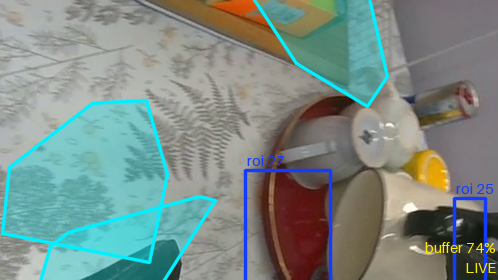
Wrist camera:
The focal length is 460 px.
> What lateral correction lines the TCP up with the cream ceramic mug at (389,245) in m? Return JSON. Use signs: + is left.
{"left_m": -0.044}
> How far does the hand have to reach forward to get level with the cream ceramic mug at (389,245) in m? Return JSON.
{"value_m": 0.069}
